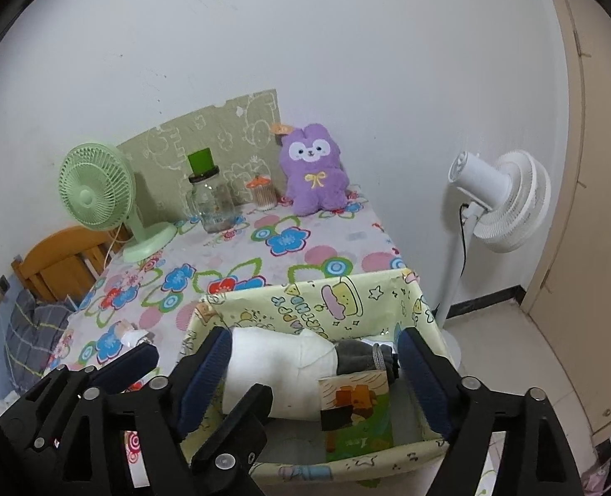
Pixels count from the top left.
(1) Estimate the distance between the camera and point (228, 293). Round it.
Solution: 22 cm
(2) Is point (444, 177) nearer to the point the photo was taken from than point (280, 336)?
Solution: no
(3) Range to point (212, 200)? Round it.
Solution: 52 cm
(4) need distance point (280, 336) to point (270, 45)
Round it.
Solution: 61 cm
(5) What's the range from the camera to point (260, 305)? Round it.
Solution: 22 cm
(6) What's the as-the-crow-flies distance from point (228, 293) to point (444, 177)? Round it.
Solution: 70 cm
(7) So how far away from us is point (256, 162) in this picture? Round it.
Solution: 62 cm
